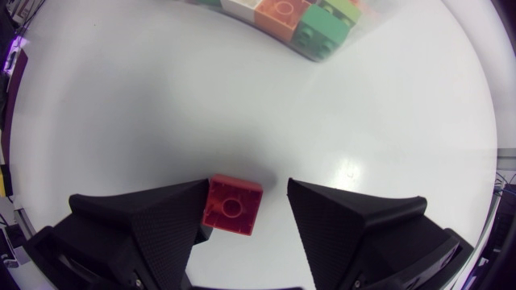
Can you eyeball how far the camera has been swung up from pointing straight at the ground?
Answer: 2°
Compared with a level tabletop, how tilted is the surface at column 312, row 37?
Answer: 85°
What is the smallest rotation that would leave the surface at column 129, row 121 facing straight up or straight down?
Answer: 0°
